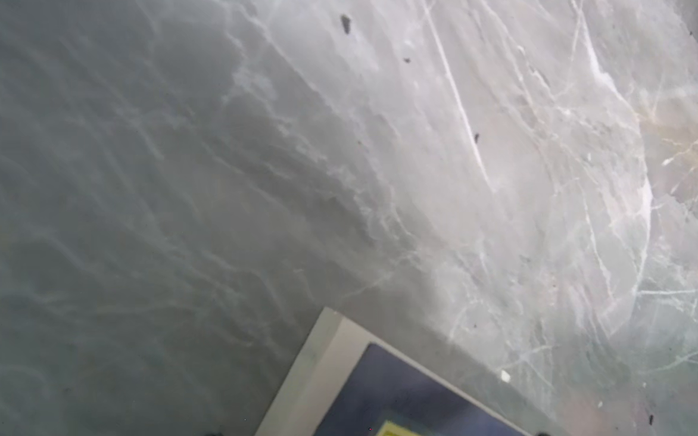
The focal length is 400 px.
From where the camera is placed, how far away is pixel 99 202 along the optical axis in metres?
0.086

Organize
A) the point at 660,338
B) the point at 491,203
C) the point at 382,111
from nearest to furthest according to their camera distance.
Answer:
the point at 382,111 → the point at 491,203 → the point at 660,338

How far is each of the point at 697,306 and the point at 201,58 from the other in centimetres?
27.8

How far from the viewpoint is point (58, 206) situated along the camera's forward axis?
0.083 metres

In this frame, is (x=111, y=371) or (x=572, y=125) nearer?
(x=111, y=371)

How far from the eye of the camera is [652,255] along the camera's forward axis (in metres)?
0.189

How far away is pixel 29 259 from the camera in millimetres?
81

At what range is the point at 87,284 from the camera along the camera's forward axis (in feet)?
0.280

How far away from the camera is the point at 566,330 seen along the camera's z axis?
0.159 m

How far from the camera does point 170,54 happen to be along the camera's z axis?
9.1 centimetres

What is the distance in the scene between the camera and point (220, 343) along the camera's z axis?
3.83 inches

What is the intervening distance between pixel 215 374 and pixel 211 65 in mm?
67

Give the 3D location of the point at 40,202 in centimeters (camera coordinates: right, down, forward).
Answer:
(-5.9, -0.3, 8.2)

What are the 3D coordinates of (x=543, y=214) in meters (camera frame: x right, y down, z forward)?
(0.076, -0.001, 0.150)

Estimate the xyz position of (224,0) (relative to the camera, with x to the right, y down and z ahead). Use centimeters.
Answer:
(-2.8, -4.6, 9.6)

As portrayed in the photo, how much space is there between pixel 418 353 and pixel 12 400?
0.320ft

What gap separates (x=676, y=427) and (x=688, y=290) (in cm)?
7.4

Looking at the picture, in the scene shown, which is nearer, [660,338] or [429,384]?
[429,384]

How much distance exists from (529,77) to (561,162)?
0.034 meters

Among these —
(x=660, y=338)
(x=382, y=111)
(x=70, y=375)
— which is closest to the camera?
(x=70, y=375)

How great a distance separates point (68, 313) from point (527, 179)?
0.140m

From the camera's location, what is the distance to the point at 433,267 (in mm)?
126

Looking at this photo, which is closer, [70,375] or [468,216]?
[70,375]
